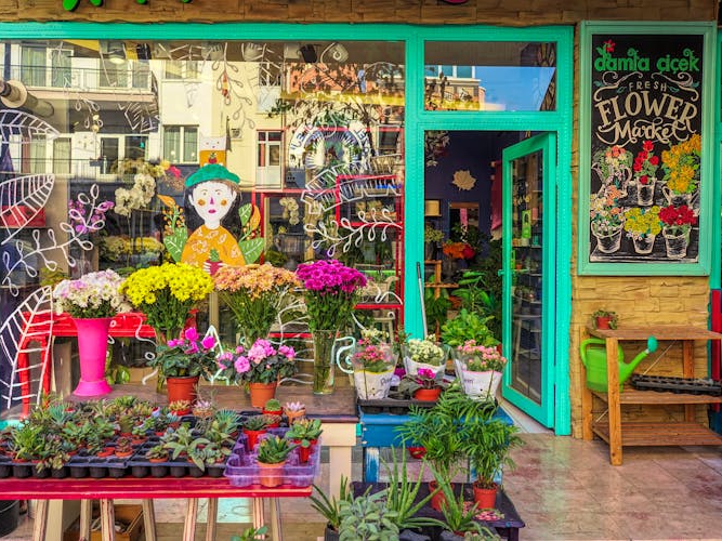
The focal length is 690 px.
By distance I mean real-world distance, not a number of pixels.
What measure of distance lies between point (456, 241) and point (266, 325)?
717 centimetres

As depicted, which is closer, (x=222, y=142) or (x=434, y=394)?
(x=434, y=394)

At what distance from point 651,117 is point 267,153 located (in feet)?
9.64

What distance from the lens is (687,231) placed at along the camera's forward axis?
17.3ft

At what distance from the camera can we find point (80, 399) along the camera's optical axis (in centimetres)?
349

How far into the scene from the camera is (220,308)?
5.37 meters

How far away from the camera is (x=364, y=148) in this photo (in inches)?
212

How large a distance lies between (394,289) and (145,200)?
206cm

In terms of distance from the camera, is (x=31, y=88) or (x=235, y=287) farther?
(x=31, y=88)

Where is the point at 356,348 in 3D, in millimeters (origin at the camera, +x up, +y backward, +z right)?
(-409, -3574, -23)

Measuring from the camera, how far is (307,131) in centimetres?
537

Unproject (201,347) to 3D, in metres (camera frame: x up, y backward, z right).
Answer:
(-0.39, -3.48, -0.81)

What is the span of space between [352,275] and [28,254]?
3054 millimetres

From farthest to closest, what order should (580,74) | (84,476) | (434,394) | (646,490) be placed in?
(580,74)
(646,490)
(434,394)
(84,476)

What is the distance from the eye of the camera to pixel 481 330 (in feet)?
12.4

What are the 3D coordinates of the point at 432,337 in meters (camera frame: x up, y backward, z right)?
(-0.37, -3.85, 0.40)

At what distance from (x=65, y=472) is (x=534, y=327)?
13.7 feet

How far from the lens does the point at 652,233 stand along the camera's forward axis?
5260 millimetres

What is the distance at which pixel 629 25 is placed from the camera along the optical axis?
522 cm

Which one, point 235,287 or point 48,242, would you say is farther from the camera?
point 48,242

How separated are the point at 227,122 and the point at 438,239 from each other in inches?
188

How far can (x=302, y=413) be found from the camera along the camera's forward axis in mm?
3109

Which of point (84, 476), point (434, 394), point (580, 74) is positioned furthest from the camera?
point (580, 74)
